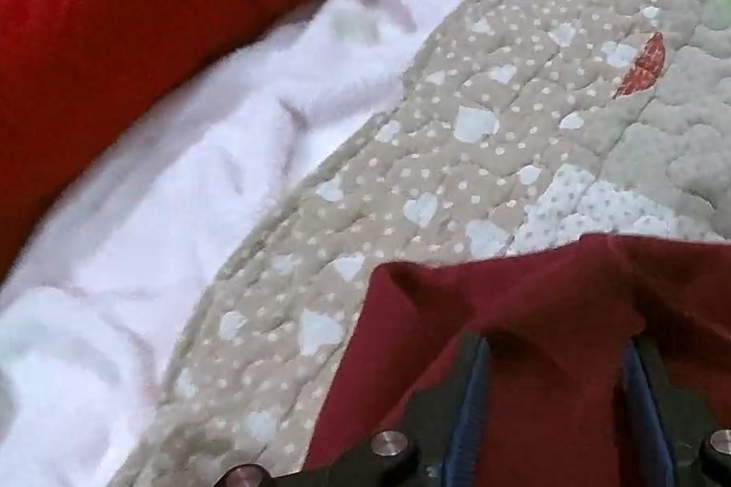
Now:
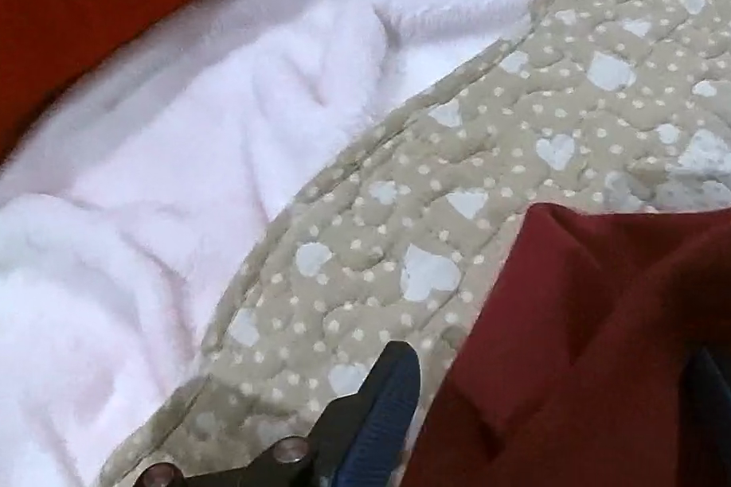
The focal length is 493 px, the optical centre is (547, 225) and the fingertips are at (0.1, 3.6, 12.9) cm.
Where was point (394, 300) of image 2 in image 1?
[293, 355]
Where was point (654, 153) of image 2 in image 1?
[514, 196]
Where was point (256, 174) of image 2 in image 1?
[198, 259]
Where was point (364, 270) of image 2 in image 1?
[269, 331]
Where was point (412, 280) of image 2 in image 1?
[307, 338]
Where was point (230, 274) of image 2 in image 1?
[174, 342]
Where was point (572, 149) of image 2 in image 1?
[436, 205]
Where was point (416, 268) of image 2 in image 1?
[308, 327]
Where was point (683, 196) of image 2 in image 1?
[541, 234]
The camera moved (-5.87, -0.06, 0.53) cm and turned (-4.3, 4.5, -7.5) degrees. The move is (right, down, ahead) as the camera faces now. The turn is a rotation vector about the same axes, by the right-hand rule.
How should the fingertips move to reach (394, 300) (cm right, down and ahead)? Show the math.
Match in image 1: (293, 355)
Lens distortion: too large to triangulate
Depth by eye ≈ 13.8 cm
Right of the camera ≈ -4.5 cm
Down from the camera ≈ 2.2 cm
Offset = (right, down, depth) − fingertips = (-4.5, 2.2, 13.8) − (0.1, 3.6, 12.9) = (-4.6, -1.4, 0.9) cm
Between the fingers? maybe
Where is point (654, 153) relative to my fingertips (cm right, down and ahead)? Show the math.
Match in image 1: (514, 196)
Lens distortion: small
Without the rotation = (514, 196) rotated by (4.3, -4.5, 7.5) degrees = (481, 152)
Disparity in x = 481 − 654 = -173 px
Pixels from centre = 481 − 547 = -66 px
Depth = (focal length × move right − pixels from centre × move ahead) / disparity = (493 × (-5.87) − (-66) × 0.53) / (-173) = (-2893.91 − (-34.98)) / (-173) = -2858.93 / (-173) = 16.5 cm
Right of the camera = (x − centre x) × depth / focal length = (654 − 547) × 16.5 / 493 = 3.6 cm
Down from the camera = (y − centre y) × depth / focal length = (153 − 225) × 16.5 / 493 = -2.4 cm
Offset = (right, down, depth) − fingertips = (3.6, -2.4, 16.5) − (0.1, 3.6, 12.9) = (3.5, -6.0, 3.6) cm
Between the fingers? no
